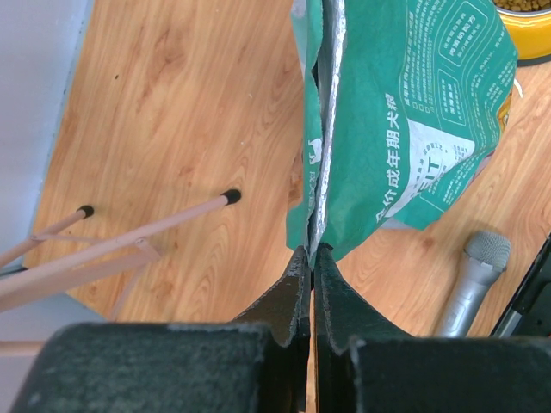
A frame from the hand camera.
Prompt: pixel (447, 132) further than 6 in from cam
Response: Yes.

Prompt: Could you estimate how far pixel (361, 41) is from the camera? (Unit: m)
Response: It's roughly 0.159 m from the lens.

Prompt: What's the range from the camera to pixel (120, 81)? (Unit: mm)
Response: Roughly 587 mm from the viewpoint.

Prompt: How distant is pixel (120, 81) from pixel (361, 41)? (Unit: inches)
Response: Around 20.4 in.

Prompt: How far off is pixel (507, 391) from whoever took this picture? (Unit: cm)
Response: Somewhere near 2.9 cm.

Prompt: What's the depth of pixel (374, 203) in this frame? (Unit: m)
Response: Depth: 0.161 m.

